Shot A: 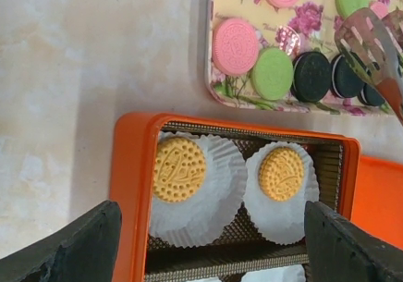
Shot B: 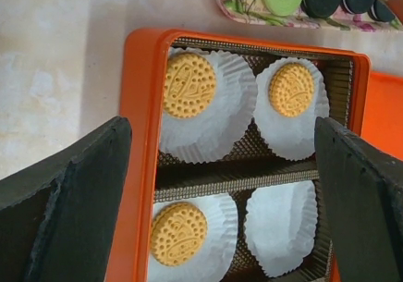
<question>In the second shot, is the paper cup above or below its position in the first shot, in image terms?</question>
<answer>above</answer>
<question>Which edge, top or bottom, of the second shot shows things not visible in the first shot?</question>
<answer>bottom</answer>
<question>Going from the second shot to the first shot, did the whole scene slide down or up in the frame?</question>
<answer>down</answer>
